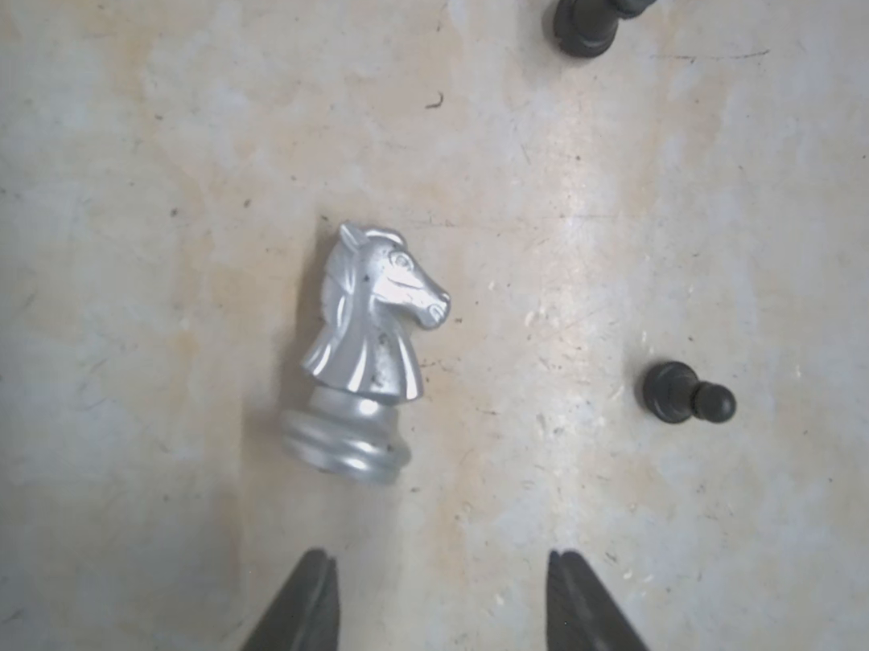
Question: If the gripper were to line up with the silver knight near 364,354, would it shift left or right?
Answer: Left

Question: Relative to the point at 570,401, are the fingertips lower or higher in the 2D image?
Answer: Lower

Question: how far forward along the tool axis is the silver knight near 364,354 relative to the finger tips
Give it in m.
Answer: 0.030 m

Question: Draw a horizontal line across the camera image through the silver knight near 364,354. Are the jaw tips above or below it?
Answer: Below

